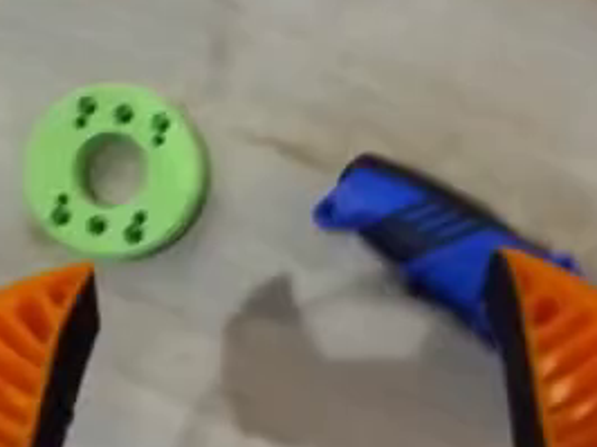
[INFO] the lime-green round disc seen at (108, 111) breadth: 9.2 cm.
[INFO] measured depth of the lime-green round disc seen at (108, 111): 41.1 cm.
